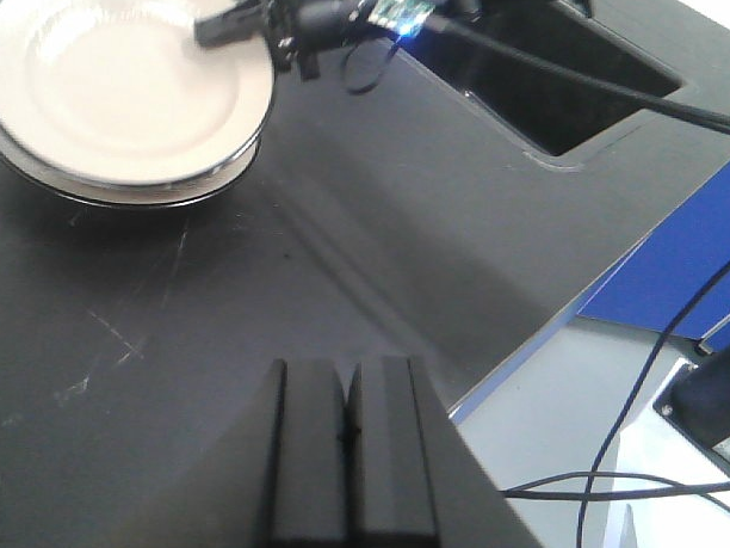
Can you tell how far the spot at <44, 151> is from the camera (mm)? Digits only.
390
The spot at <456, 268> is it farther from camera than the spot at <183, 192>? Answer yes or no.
Yes
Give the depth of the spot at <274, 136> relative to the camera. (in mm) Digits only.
609
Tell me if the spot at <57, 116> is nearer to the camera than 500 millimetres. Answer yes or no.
Yes
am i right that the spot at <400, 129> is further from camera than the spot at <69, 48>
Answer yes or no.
Yes
